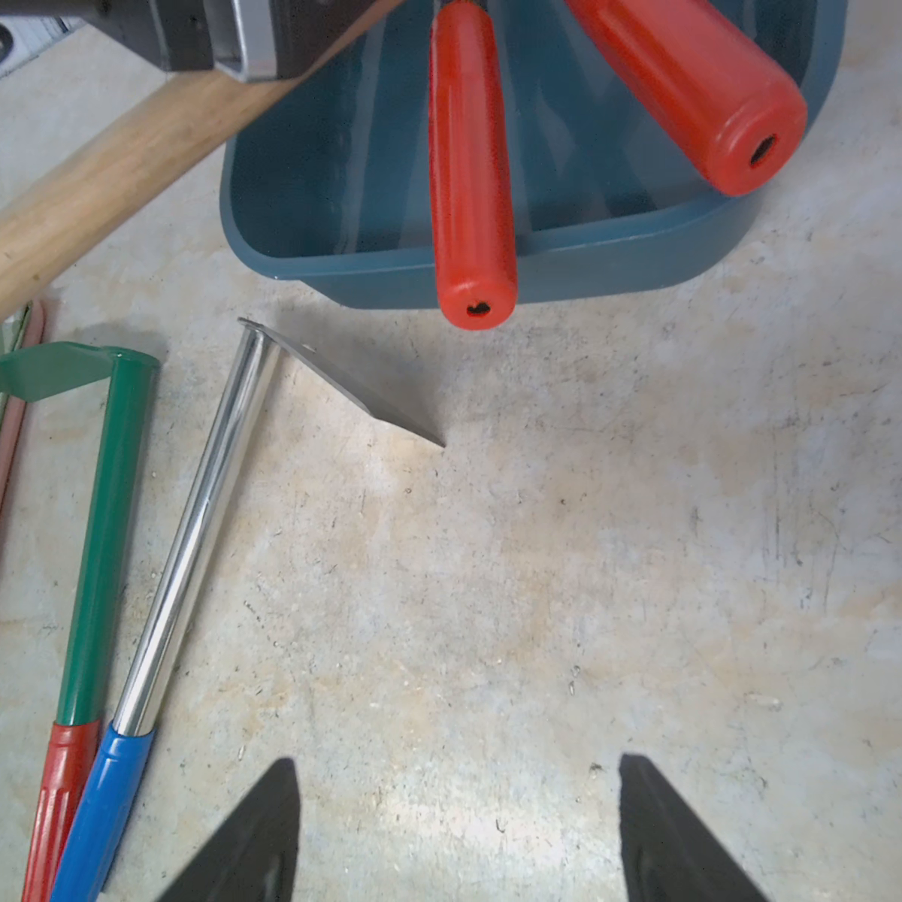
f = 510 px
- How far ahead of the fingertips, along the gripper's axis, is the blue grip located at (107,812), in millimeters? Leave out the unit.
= 119
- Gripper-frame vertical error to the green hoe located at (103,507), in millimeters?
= down: 77
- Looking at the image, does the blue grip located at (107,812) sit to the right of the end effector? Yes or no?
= no
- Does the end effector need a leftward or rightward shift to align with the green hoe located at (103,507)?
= left
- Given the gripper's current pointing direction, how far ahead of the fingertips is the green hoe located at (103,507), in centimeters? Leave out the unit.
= 22
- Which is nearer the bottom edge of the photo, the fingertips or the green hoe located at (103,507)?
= the fingertips
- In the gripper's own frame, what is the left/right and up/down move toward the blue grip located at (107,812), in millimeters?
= left: 211, down: 209
